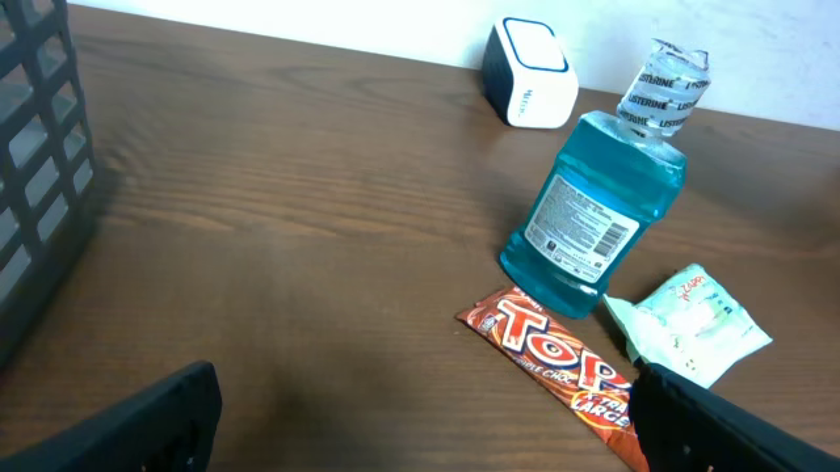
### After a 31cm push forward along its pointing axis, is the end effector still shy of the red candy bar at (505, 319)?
No

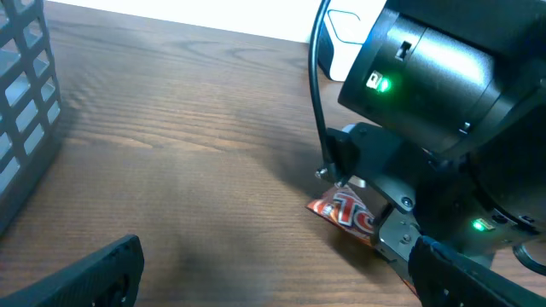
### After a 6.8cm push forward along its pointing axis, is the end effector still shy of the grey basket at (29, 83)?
Yes

